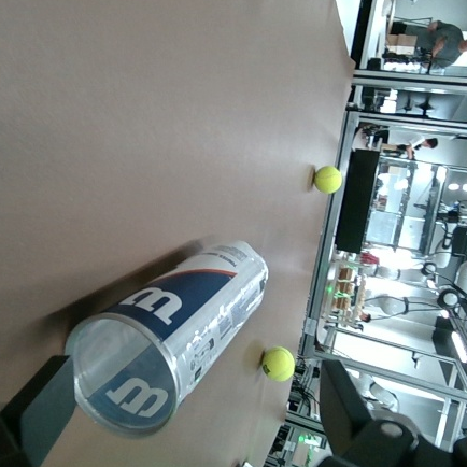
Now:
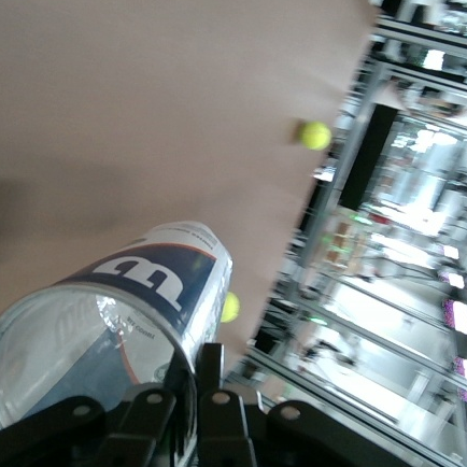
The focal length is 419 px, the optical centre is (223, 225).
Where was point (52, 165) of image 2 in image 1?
[176, 217]
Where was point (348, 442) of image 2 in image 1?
on the gripper
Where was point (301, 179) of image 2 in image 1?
[318, 225]
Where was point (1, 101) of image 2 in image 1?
[150, 150]
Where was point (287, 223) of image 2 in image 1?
[309, 273]
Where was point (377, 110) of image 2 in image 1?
[354, 155]
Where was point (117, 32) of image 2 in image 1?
[219, 81]
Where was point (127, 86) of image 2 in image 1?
[223, 134]
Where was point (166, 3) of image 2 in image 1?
[246, 54]
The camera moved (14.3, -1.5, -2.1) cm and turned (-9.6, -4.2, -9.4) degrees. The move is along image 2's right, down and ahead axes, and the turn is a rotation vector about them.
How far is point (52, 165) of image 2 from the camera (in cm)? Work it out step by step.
In image 1: (176, 217)
Lens distortion: small
With the camera's turn undone = (176, 217) rotated by (9.6, 4.2, 9.4) degrees = (214, 141)
Parallax in x = 214 - 52 = 162 px
Pixels from centre = 214 - 223 = -9 px
Depth = (focal length * move right - pixels from centre * move ahead) / parallax = (419 * 14.3 - (-9) * (-2.1)) / 162 = (5991.7 - 18.9) / 162 = 5972.8 / 162 = 36.9 cm
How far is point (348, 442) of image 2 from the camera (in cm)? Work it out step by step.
In image 1: it moves with the camera, so can't triangulate
Depth: about 9.8 cm
